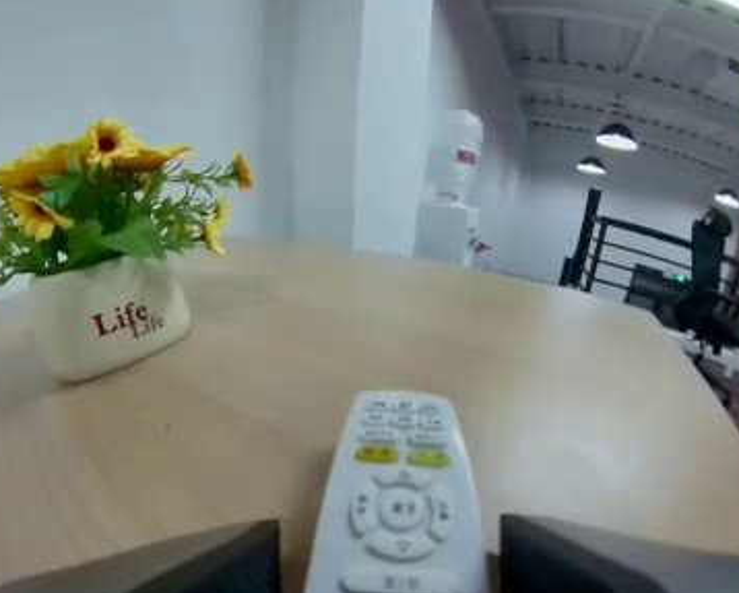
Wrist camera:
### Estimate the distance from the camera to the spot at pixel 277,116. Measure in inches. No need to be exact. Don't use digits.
thirty-five inches

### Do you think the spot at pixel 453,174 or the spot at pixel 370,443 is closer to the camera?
the spot at pixel 370,443

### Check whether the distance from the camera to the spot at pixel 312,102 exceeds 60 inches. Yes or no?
no

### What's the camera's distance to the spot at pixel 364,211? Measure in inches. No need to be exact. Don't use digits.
thirty-eight inches

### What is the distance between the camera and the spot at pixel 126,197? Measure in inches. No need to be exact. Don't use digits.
seven inches

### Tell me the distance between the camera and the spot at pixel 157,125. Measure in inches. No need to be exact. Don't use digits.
twenty-four inches

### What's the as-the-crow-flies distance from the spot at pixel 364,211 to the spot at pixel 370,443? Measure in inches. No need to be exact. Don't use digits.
thirty-six inches

